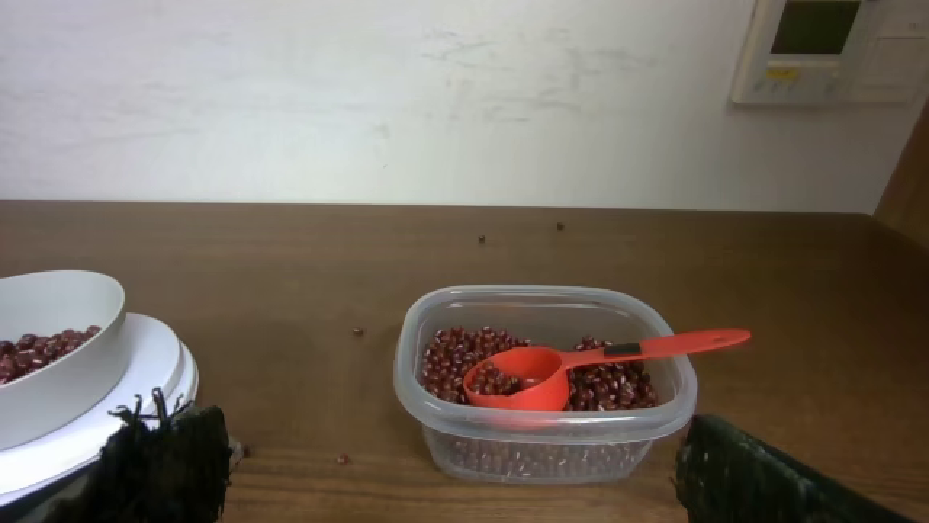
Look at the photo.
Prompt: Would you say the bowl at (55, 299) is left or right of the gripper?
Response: left

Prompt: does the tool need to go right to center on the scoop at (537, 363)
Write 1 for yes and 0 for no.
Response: 1

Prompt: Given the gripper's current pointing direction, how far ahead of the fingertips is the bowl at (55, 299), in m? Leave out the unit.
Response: 0.191

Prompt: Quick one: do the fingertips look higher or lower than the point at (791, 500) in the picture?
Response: higher

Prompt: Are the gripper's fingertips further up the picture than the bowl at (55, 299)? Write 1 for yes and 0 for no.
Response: 0

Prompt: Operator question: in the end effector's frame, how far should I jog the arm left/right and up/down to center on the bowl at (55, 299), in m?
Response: left by 0.264 / down by 0.078

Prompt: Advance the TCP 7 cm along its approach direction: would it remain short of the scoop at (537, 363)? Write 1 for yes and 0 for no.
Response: 1

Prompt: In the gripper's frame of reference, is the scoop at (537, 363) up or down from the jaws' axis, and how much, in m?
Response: down by 0.101

